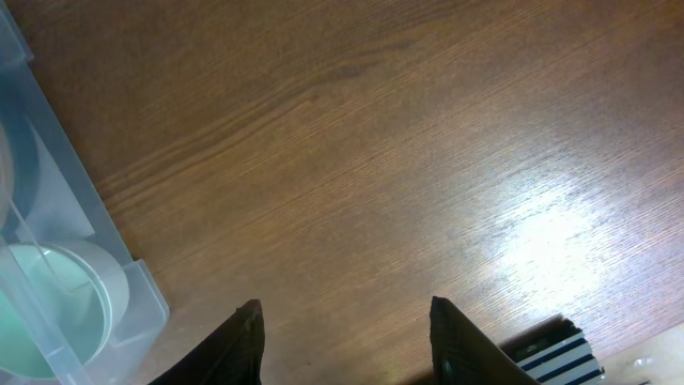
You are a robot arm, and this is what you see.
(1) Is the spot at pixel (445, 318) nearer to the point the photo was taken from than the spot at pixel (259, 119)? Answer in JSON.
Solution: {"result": true}
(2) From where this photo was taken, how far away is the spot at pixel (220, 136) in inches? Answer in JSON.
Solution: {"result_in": 12.7}
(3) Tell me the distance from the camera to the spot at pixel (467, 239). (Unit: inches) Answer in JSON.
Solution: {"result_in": 13.4}
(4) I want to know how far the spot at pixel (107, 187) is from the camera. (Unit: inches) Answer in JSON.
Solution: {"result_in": 13.0}
